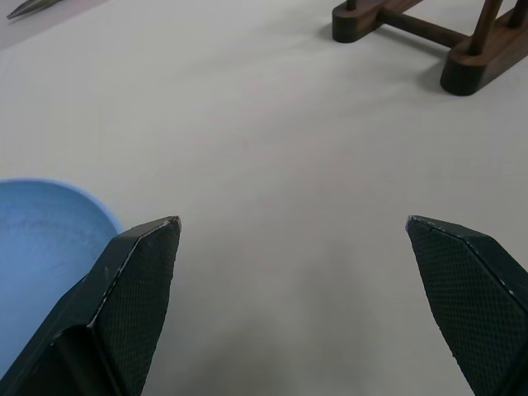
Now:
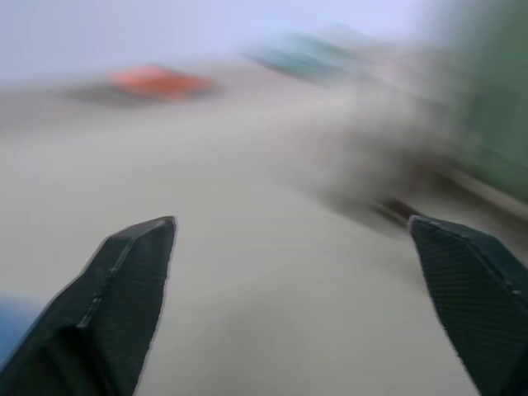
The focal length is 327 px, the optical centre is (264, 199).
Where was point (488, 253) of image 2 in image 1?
on the gripper
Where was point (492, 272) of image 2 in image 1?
on the gripper
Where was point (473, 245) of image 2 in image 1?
on the gripper
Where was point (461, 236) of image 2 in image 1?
on the gripper
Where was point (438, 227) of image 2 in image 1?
on the gripper
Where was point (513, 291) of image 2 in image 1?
on the gripper
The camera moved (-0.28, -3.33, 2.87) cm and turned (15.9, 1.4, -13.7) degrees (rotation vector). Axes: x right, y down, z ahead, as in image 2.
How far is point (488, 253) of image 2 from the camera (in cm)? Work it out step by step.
Same point in image 1: it moves with the camera, so can't triangulate
Depth by eye ≈ 6.9 cm
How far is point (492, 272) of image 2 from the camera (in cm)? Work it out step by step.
Same point in image 1: it moves with the camera, so can't triangulate
Depth by eye ≈ 6.5 cm
